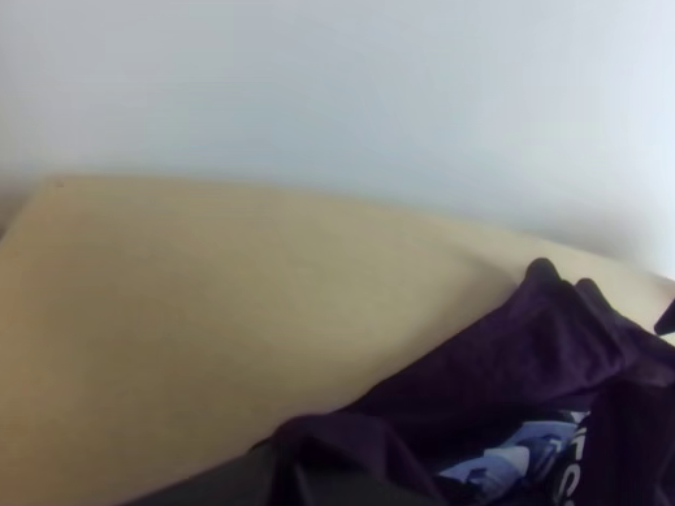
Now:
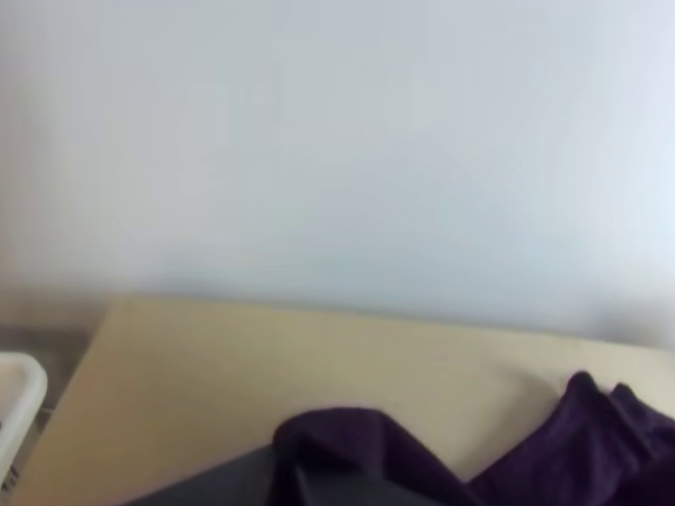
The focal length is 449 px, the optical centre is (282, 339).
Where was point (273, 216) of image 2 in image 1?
[215, 93]
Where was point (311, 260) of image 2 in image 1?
[253, 140]
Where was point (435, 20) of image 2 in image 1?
out of view
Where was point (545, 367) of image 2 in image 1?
[499, 253]
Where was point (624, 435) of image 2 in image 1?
[591, 325]
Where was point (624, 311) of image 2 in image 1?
[582, 223]
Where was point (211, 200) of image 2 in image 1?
[151, 77]
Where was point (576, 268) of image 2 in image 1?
[534, 170]
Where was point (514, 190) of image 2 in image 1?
[471, 81]
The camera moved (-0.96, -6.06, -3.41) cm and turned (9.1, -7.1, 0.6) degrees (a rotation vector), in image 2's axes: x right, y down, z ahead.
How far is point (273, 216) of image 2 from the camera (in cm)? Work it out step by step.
In image 1: (215, 93)
Lens distortion: too large to triangulate
Depth by eye ≈ 57.6 cm
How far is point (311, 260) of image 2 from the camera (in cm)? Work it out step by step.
In image 1: (253, 140)
Lens distortion: too large to triangulate
Depth by eye ≈ 61.2 cm
